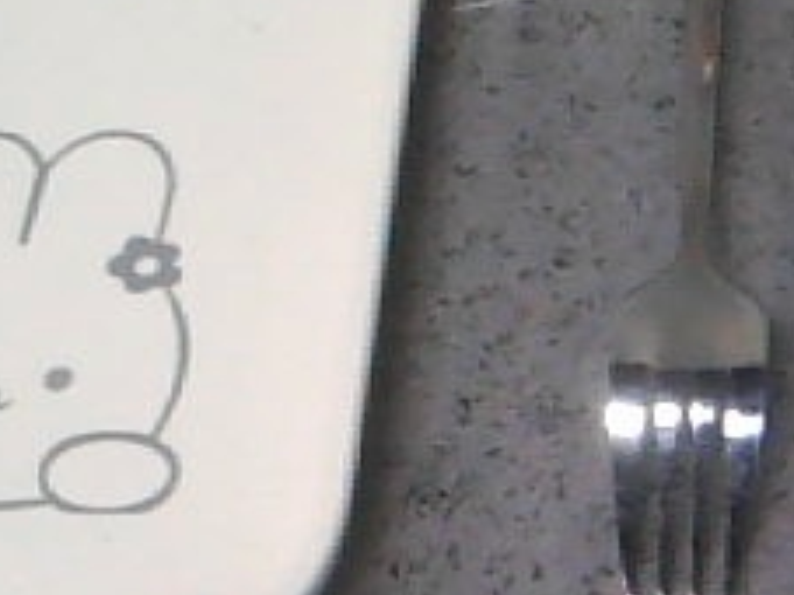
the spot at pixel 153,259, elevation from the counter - 0.0 cm
